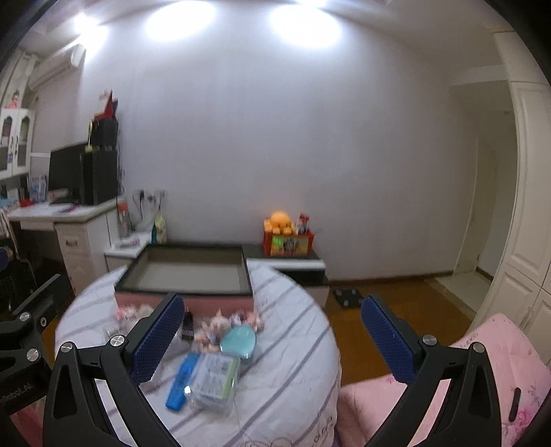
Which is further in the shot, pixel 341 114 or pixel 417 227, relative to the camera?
pixel 417 227

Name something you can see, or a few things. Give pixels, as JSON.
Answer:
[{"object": "crinkly clear-wrapped packet", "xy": [214, 382]}]

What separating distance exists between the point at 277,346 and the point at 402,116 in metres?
2.04

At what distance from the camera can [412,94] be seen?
1.34 m

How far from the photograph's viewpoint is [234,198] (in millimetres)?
1470

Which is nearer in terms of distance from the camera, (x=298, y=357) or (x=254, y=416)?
(x=254, y=416)

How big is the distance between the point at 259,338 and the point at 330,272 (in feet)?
5.14

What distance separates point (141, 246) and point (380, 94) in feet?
7.20

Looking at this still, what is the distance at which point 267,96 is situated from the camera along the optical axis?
1.26 m

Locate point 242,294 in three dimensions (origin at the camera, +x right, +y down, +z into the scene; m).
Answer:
(-0.051, 0.107, 0.372)

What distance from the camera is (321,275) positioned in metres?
1.36

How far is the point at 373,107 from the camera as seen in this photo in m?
1.37

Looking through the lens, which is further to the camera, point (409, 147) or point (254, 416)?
point (409, 147)

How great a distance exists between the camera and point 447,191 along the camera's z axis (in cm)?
173.1

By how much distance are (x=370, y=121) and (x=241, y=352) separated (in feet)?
5.89

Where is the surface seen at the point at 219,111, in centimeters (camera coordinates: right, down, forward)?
(-35.6, -85.5, 124.6)

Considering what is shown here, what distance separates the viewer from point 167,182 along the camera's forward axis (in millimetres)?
1352

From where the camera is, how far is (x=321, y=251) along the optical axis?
1714 millimetres
